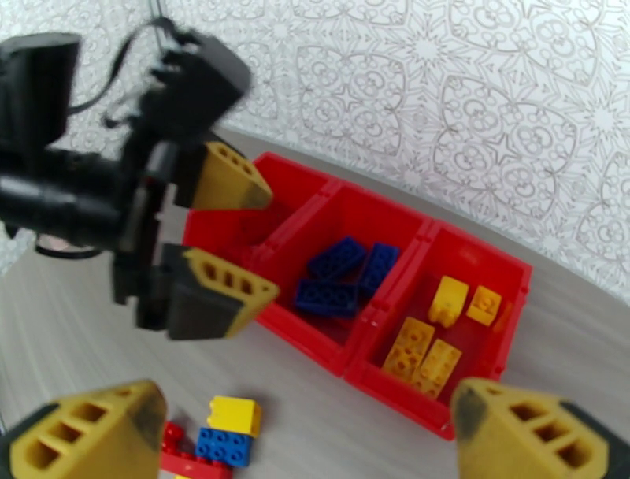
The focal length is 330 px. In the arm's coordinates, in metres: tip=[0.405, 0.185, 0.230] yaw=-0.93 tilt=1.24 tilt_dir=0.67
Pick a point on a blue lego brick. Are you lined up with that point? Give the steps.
Blue lego brick: pixel (333, 263)
Going straight down, the gripper lands at: (336, 460)
Offset right in the picture ≈ 0.004 m
Offset up in the picture ≈ 0.210 m
Picture right, in the arm's axes = (cos(yaw), sin(yaw)) = (cos(-0.93), sin(-0.93)) = (0.598, -0.802)
Picture up, in the arm's axes = (-sin(yaw), cos(yaw)) = (0.802, 0.598)
Move = offset right × picture right + offset up × picture up = 0.004 × (0.598, -0.802) + 0.210 × (0.802, 0.598) = (0.171, 0.122) m
Goal = tip + move = (0.405, 0.185) + (0.171, 0.122) = (0.576, 0.307) m
Distance to move = √(0.171² + 0.122²) = 0.210 m
Lined up (within 0.02 m)? 0.210 ≥ 0.02, so no
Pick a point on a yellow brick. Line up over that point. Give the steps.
Yellow brick: pixel (232, 414)
Going straight down, the gripper lands at: (336, 460)
Offset right in the picture ≈ -0.091 m
Offset up in the picture ≈ 0.039 m
Picture right, in the arm's axes = (cos(yaw), sin(yaw)) = (cos(-0.93), sin(-0.93)) = (0.598, -0.802)
Picture up, in the arm's axes = (-sin(yaw), cos(yaw)) = (0.802, 0.598)
Move = offset right × picture right + offset up × picture up = -0.091 × (0.598, -0.802) + 0.039 × (0.802, 0.598) = (-0.023, 0.096) m
Goal = tip + move = (0.405, 0.185) + (-0.023, 0.096) = (0.382, 0.281) m
Distance to move = √((-0.023)² + 0.096²) = 0.099 m
Lined up before the move (within 0.02 m)? 0.099 ≥ 0.02, so no
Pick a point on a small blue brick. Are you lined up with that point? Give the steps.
Small blue brick: pixel (322, 298)
Going straight down, the gripper lands at: (336, 460)
Offset right in the picture ≈ -0.008 m
Offset up in the picture ≈ 0.166 m
Picture right, in the arm's axes = (cos(yaw), sin(yaw)) = (cos(-0.93), sin(-0.93)) = (0.598, -0.802)
Picture up, in the arm's axes = (-sin(yaw), cos(yaw)) = (0.802, 0.598)
Move = offset right × picture right + offset up × picture up = -0.008 × (0.598, -0.802) + 0.166 × (0.802, 0.598) = (0.128, 0.106) m
Goal = tip + move = (0.405, 0.185) + (0.128, 0.106) = (0.533, 0.291) m
Distance to move = √(0.128² + 0.106²) = 0.166 m
Lined up (within 0.02 m)? 0.166 ≥ 0.02, so no
